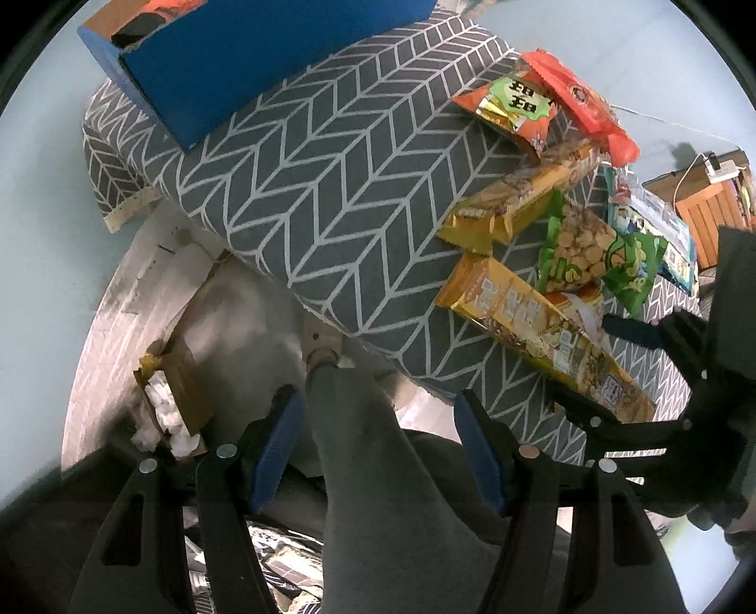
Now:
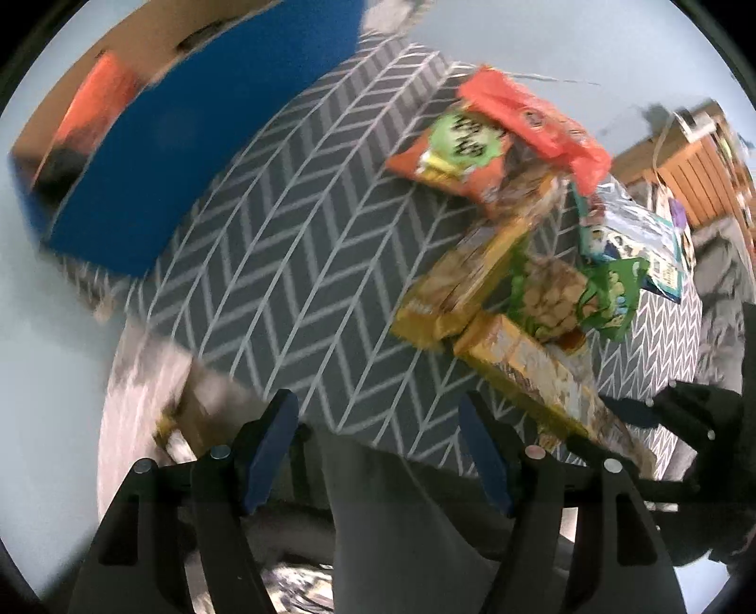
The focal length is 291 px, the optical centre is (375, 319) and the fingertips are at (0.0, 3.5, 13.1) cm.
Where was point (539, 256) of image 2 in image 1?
[576, 203]
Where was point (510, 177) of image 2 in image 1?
[552, 142]
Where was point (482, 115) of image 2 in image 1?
[534, 83]
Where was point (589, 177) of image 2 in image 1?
[622, 153]
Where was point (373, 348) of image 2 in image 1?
[416, 249]
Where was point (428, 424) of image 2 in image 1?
[459, 342]
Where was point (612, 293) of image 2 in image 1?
[636, 252]
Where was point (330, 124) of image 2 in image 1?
[399, 63]
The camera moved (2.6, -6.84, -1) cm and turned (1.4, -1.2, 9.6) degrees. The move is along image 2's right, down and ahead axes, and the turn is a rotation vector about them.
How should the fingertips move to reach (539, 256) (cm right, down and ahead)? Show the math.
Same point in image 1: (576, 203)
Lens distortion: too large to triangulate
Depth ≈ 19.2 cm
Right of the camera ≈ 12.5 cm
Down from the camera ≈ -4.7 cm
From the fingertips = (right, down, depth) - fingertips = (12.5, -4.7, 19.2) - (0.0, 3.5, 13.1) = (12.5, -8.2, 6.1) cm
Between the fingers? no
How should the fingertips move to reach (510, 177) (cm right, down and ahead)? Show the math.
Same point in image 1: (552, 142)
Lens distortion: too large to triangulate
Depth ≈ 22.3 cm
Right of the camera ≈ 12.4 cm
Down from the camera ≈ -13.0 cm
From the fingertips = (right, down, depth) - fingertips = (12.4, -13.0, 22.3) - (0.0, 3.5, 13.1) = (12.4, -16.5, 9.2) cm
Between the fingers? no
